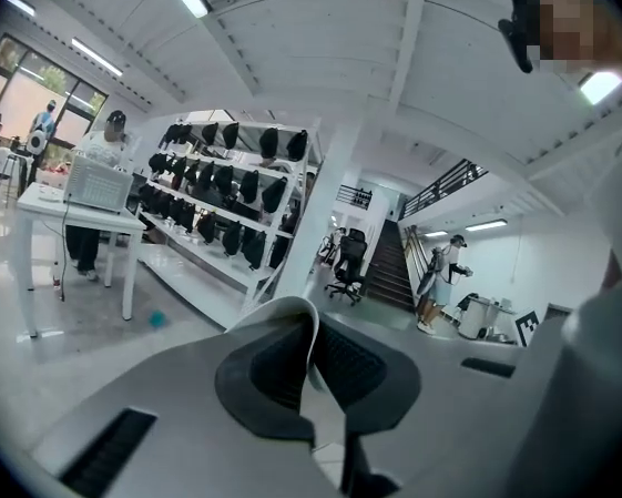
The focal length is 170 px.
Does point [236, 216] fall at a range of less than 3.2 feet from the camera? (Y/N)
=> N
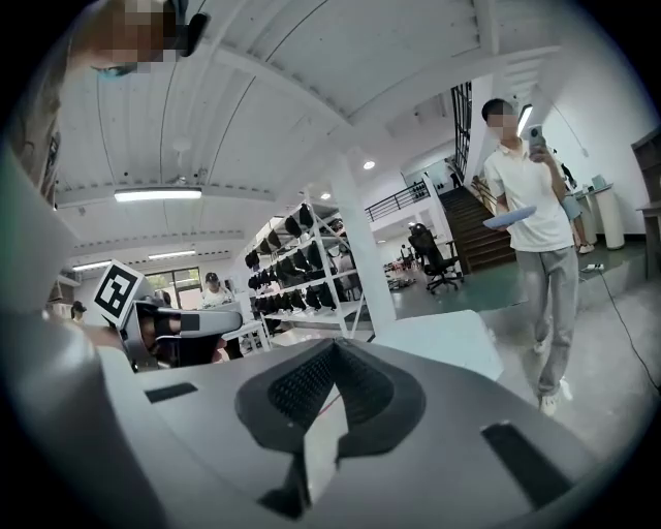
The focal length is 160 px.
Does point [301, 135] fall at a range of less than 10 feet from the camera? (Y/N)
=> Y
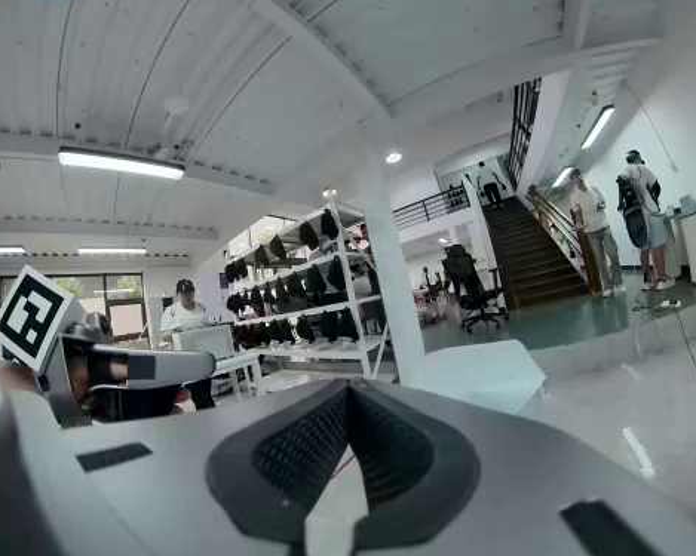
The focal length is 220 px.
Does point [322, 221] fall at a range of less than 4 feet from the camera? (Y/N)
=> N
